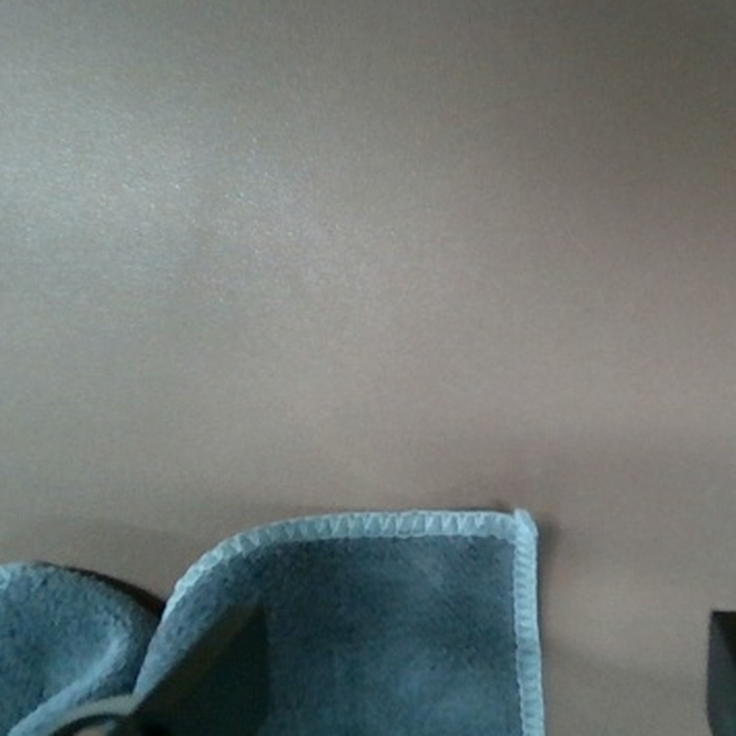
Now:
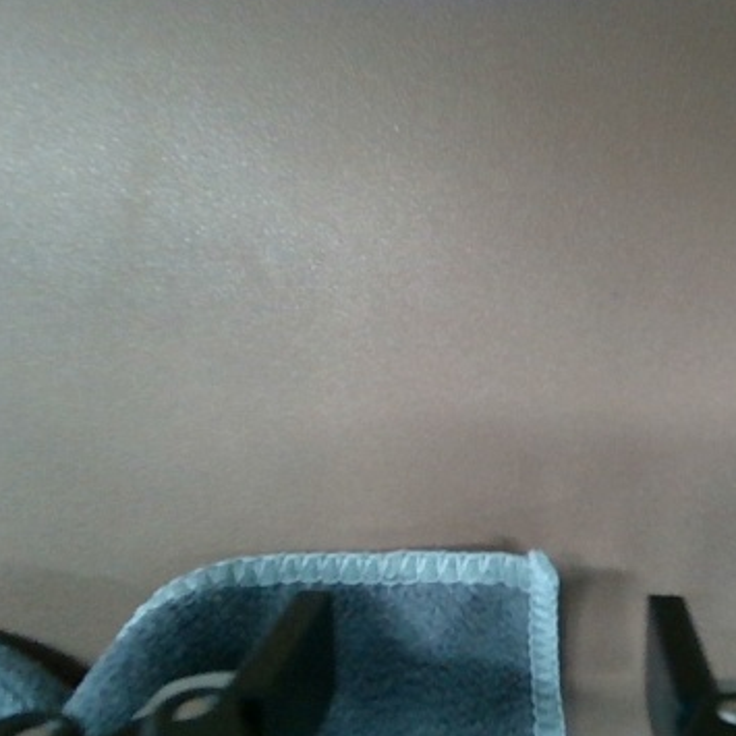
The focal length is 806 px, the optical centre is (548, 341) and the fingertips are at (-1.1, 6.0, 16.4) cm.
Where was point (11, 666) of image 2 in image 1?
[110, 595]
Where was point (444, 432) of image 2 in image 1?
[449, 417]
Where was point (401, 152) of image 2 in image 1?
[417, 193]
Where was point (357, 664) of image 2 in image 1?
[376, 601]
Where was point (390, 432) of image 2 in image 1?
[407, 418]
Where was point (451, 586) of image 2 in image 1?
[453, 538]
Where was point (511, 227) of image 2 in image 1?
[505, 254]
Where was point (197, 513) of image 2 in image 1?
[250, 481]
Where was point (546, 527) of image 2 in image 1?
[529, 493]
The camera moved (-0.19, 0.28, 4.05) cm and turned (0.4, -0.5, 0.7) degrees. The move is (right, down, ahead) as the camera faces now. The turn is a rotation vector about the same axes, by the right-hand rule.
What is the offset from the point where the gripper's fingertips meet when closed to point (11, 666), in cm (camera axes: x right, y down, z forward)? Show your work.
Match in image 1: (110, 595)
Lens distortion: small
Without the rotation = (110, 595) rotated by (-0.4, 0.5, -0.7) degrees = (121, 605)
Shift in x = 121 - 11 = 110 px
Pixels from centre = 121 - 548 = -427 px
Depth = (focal length · move right - pixels from centre · move ahead) / shift = (806 · (-0.19) - (-427) · 4.05) / 110 = (-153.14 - (-1729.35)) / 110 = 1576.21 / 110 = 14.3 cm
Right of the camera = (x - centre x) · depth / focal length = (11 - 548) · 14.3 / 806 = -9.5 cm
Down from the camera = (y - centre y) · depth / focal length = (666 - 341) · 14.3 / 806 = 5.8 cm
From the fingertips = (right, down, depth) - fingertips = (-9.5, 5.8, 14.3) - (-1.1, 6.0, 16.4) = (-8.4, -0.2, -2.1) cm
Between the fingers? no
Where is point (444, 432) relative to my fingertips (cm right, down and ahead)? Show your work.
Match in image 1: (449, 417)
Lens distortion: small
Without the rotation = (449, 417) rotated by (-0.4, 0.5, -0.7) degrees = (457, 424)
Shift in x = 457 - 444 = 13 px
Pixels from centre = 457 - 548 = -91 px
Depth = (focal length · move right - pixels from centre · move ahead) / shift = (806 · (-0.19) - (-91) · 4.05) / 13 = (-153.14 - (-368.55)) / 13 = 215.41 / 13 = 16.6 cm
Right of the camera = (x - centre x) · depth / focal length = (444 - 548) · 16.6 / 806 = -2.1 cm
Down from the camera = (y - centre y) · depth / focal length = (432 - 341) · 16.6 / 806 = 1.9 cm
From the fingertips = (right, down, depth) - fingertips = (-2.1, 1.9, 16.6) - (-1.1, 6.0, 16.4) = (-1.0, -4.1, 0.2) cm
Between the fingers? no
